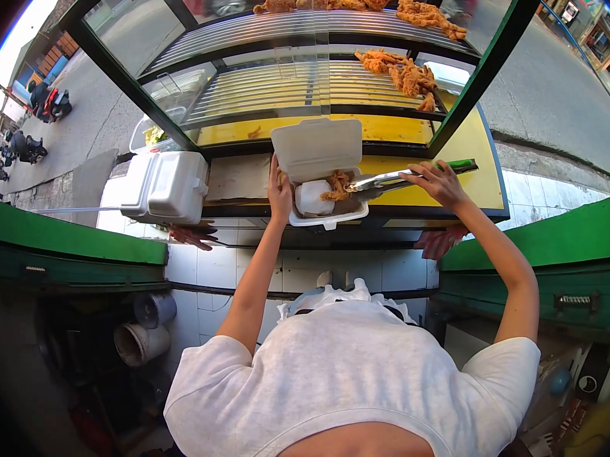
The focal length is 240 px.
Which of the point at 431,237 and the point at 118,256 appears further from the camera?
the point at 118,256

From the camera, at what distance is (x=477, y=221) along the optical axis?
0.361m

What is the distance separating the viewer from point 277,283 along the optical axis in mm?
1377

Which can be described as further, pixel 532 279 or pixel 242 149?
pixel 242 149

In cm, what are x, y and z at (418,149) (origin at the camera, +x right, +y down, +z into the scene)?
(30.4, -21.4, 55.6)

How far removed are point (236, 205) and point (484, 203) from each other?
2.300 feet

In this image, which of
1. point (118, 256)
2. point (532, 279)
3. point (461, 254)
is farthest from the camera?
point (461, 254)

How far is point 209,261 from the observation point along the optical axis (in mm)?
1441

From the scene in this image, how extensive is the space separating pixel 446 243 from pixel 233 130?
82.6cm

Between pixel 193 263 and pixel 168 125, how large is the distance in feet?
3.949

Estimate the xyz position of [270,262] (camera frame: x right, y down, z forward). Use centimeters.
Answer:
(-7.0, 7.0, 47.0)

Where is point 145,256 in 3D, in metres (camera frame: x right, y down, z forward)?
(-1.001, 0.180, 1.222)

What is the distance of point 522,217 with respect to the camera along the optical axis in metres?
1.252

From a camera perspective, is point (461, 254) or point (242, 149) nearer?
point (242, 149)

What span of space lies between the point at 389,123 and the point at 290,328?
1.843 ft

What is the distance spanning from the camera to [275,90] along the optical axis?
0.559m

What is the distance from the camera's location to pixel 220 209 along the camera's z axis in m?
0.590

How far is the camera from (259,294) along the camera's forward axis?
0.439m

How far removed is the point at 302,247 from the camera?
4.365ft

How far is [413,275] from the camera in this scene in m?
1.296

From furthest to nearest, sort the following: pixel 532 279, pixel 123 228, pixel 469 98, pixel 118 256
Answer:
1. pixel 123 228
2. pixel 118 256
3. pixel 469 98
4. pixel 532 279

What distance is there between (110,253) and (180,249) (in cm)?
58.1

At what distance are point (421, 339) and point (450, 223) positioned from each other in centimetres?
54.3
